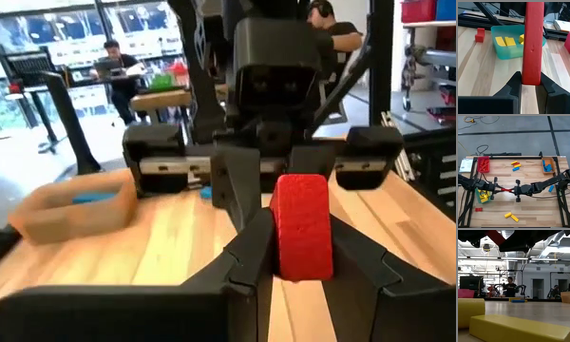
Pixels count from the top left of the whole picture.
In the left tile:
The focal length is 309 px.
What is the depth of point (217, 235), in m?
0.50
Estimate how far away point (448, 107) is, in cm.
307.9
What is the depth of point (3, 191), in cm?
270.5
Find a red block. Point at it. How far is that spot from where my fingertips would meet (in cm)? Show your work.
Where the fingertips would meet: at (297, 227), depth ≈ 11.0 cm
Red block: at (301, 226), depth ≈ 8.5 cm
Forward = object depth − fingertip depth = 8.5 − 11.0 = -2.5 cm
Right of the fingertips ≈ -0.1 cm
Down from the fingertips ≈ -0.5 cm
Total distance = √(forward² + right² + down²) = √((-2.5)² + (-0.1)² + (-0.5)²) = 2.6 cm
